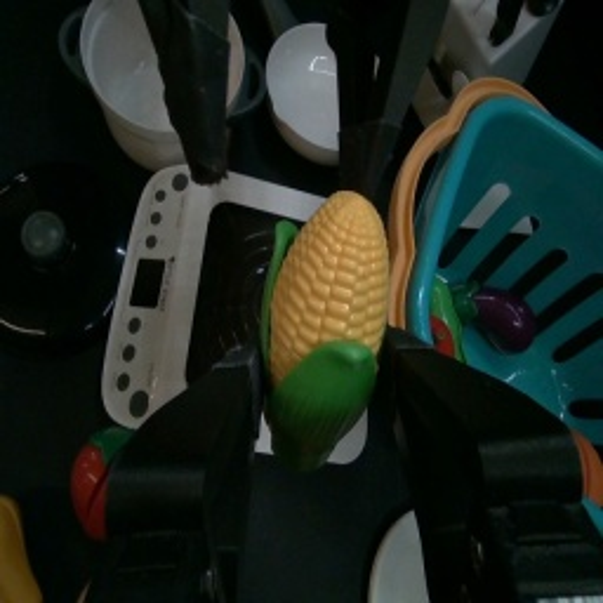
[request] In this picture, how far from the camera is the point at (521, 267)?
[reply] Approximately 0.314m.
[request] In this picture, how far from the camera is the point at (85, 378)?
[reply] Approximately 0.266m.
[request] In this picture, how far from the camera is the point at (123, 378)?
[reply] Approximately 0.246m.
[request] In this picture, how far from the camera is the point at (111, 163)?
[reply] Approximately 0.317m.
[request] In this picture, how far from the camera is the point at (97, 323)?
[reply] Approximately 0.267m.
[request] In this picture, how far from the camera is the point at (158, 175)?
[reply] Approximately 0.294m.
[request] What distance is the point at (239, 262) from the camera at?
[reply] Somewhere near 0.283m.
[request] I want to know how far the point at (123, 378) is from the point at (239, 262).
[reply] It's about 0.101m.
